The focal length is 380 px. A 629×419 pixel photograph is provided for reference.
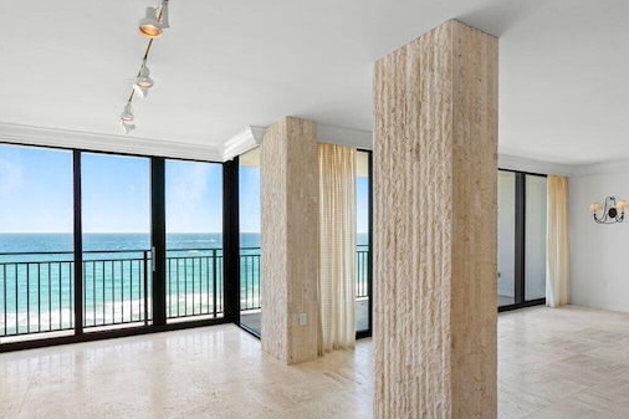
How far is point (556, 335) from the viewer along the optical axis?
16.5 ft

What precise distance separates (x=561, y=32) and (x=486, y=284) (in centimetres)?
151

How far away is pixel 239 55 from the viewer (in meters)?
2.51

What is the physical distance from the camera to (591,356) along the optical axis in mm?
4177

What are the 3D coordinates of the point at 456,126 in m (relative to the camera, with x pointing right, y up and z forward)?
(0.76, 0.44, 2.14)

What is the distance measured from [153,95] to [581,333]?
5.82 m

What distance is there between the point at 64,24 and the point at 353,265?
11.2 feet

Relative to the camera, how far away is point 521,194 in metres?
6.82

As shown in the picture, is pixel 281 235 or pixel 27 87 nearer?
pixel 27 87

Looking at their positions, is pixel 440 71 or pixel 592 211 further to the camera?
pixel 592 211

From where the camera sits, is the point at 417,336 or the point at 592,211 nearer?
the point at 417,336

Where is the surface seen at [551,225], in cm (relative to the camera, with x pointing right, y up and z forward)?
(422, -31, 707)

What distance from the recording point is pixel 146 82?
2.36m

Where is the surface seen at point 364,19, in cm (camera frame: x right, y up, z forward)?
(27, 102, 213)

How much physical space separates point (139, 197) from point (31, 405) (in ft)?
9.51

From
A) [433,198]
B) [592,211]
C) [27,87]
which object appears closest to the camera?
[433,198]

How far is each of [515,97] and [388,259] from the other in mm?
2071

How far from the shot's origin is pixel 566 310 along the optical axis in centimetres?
666

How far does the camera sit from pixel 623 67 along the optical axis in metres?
2.87

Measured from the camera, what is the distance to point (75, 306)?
4.35 m

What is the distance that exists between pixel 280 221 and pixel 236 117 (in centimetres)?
115

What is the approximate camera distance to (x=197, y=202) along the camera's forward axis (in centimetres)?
557

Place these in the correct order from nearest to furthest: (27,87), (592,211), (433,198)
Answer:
(433,198) < (27,87) < (592,211)
